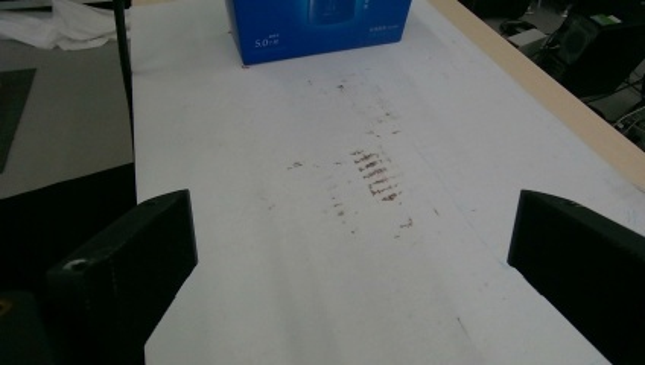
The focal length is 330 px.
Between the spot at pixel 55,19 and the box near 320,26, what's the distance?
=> Around 168.4 centimeters.
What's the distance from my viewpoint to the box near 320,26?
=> Approximately 44.3 centimeters.
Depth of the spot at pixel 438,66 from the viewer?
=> Maybe 47.1 centimeters.
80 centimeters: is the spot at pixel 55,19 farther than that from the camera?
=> Yes.
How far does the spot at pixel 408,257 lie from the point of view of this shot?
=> That's 29.7 centimeters.
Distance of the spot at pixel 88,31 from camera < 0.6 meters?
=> No.
